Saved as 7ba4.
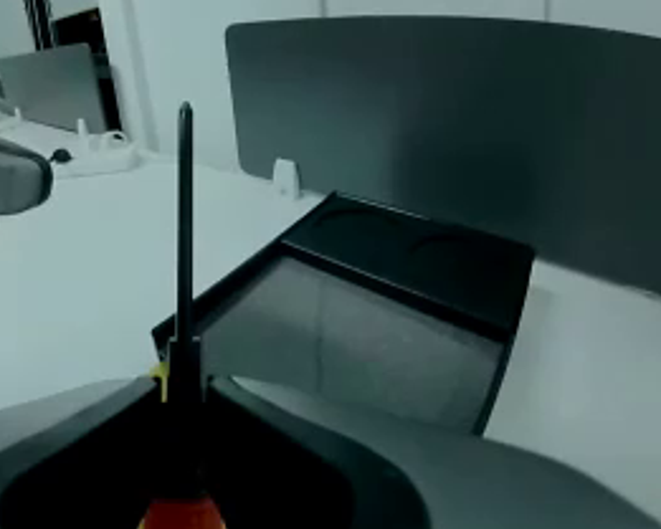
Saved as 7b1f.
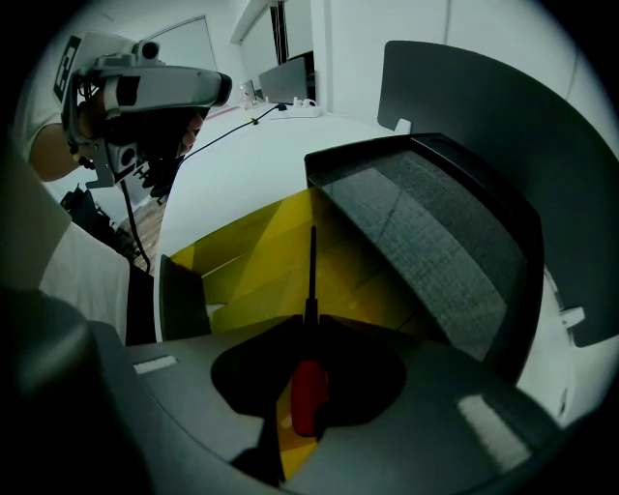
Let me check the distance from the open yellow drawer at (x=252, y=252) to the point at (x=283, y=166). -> 17.8 cm
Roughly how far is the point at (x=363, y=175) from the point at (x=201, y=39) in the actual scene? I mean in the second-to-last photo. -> 42.4 cm
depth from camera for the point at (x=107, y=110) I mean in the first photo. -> 73.9 cm
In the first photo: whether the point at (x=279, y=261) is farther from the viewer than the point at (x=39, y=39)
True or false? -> False
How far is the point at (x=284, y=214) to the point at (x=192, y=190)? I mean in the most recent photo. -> 25.6 cm
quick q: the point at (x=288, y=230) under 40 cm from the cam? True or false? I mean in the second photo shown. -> True
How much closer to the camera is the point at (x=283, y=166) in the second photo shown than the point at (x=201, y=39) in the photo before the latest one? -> 36.5 cm
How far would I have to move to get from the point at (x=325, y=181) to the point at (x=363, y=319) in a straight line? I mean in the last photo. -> 12.1 cm
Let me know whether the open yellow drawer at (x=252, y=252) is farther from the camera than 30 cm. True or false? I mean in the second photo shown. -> False
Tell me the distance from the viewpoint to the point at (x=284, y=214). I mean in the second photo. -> 14.1 cm
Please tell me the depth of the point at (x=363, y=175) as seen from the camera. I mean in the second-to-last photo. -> 50.0 cm
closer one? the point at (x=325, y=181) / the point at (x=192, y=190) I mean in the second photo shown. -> The point at (x=325, y=181)
